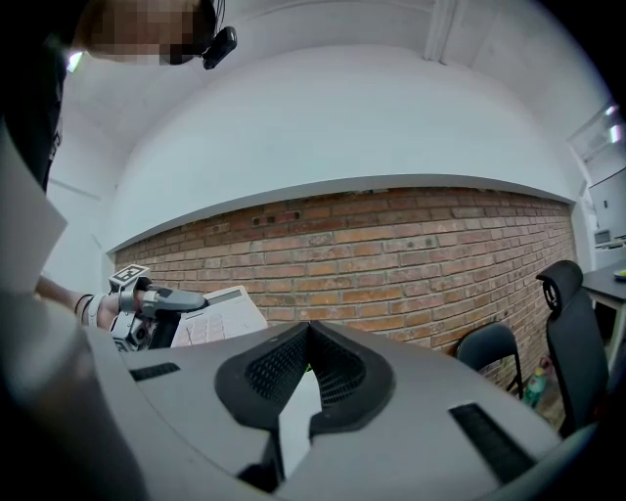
**How far back from the lens is the point at (273, 233)?**
The point at (273, 233) sits about 657 millimeters away.

**Could you estimate how far the point at (447, 233) is from the camera?**
I'd say 533 millimeters.

**How far is the point at (234, 198) located from the point at (277, 195)?**
Somewhere around 179 millimeters.

**Check: the point at (276, 189) nearer than 780 millimeters to camera? Yes or no?**
Yes.

**What depth does the camera see the point at (370, 256) at?**
I'd estimate 576 millimeters.

